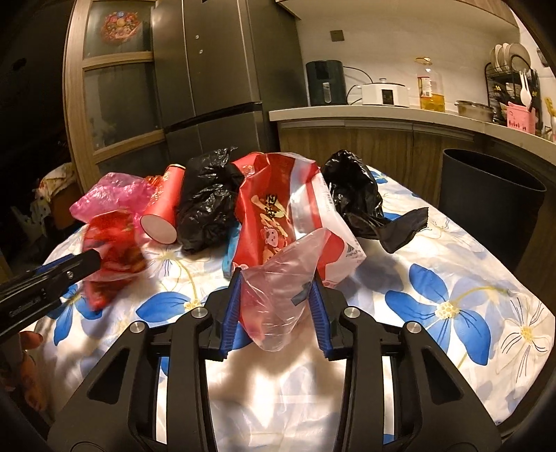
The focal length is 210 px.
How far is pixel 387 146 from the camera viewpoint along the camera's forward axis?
2.441 ft

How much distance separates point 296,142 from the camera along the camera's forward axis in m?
0.93

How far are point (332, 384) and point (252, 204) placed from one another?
5.53 inches

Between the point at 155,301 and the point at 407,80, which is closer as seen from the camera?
the point at 155,301

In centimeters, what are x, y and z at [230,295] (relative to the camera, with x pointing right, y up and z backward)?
(-2.0, -3.3, -9.0)

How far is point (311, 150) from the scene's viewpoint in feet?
3.00

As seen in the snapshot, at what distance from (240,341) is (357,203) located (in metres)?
0.16

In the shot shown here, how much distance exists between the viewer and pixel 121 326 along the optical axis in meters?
0.13

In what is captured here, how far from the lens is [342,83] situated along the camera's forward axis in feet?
3.24

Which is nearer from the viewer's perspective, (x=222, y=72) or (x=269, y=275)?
(x=269, y=275)

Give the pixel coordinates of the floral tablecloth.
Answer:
(452, 306)

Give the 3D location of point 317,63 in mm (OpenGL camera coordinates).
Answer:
(239, 895, -935)

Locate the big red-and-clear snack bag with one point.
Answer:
(278, 216)

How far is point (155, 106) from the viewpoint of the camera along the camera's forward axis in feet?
3.64

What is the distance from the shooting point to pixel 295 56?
3.430 feet

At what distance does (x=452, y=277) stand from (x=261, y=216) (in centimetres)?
18.0

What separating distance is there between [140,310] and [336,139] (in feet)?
2.94

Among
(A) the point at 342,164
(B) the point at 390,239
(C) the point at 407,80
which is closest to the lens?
(B) the point at 390,239

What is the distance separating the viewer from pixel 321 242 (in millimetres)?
104
